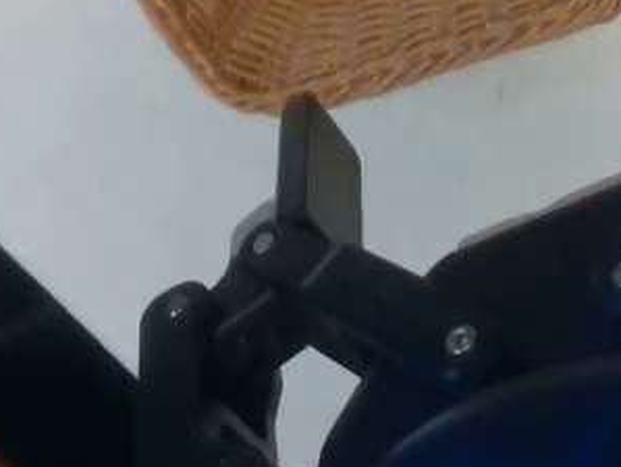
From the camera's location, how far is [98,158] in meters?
0.653

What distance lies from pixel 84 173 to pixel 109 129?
1.47 inches

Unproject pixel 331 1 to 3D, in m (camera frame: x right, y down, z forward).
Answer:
(0.009, -0.098, 0.530)

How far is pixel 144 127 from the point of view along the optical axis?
2.069ft

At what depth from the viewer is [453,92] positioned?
58.0 centimetres

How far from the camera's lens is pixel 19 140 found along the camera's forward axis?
65.3cm

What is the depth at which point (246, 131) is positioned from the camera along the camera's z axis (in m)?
0.620

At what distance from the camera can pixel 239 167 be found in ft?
2.091

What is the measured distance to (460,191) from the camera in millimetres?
624

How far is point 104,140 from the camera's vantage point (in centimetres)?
64.2

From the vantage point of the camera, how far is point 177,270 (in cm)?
70.3

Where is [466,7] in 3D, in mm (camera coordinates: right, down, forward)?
(61, -89, 493)

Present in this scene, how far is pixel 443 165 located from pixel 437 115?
0.031 meters

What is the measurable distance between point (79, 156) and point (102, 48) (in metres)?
0.075

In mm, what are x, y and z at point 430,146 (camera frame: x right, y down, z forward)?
(58, -42, 606)
